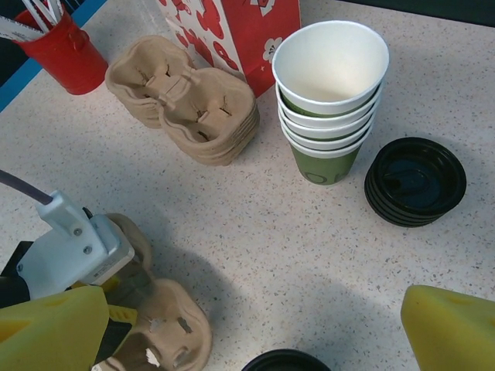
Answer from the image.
Input: Would shifting the gripper to the right, as the camera sees it, shrink its sideways misalignment with the green cup at (323, 168)?
Output: yes
Input: Which is nearer the left edge of the frame, the green cup at (323, 168) or the black lid at (416, 174)?
Output: the green cup
